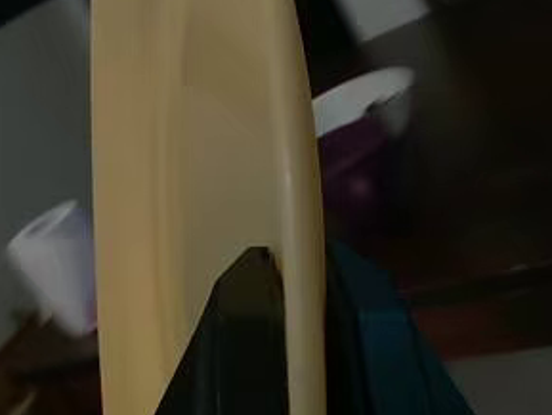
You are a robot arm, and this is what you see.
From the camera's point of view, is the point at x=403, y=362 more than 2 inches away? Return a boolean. true
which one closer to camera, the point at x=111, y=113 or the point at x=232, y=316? the point at x=232, y=316
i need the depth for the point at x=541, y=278 18.6 inches
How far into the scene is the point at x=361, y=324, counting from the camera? 3.1 inches
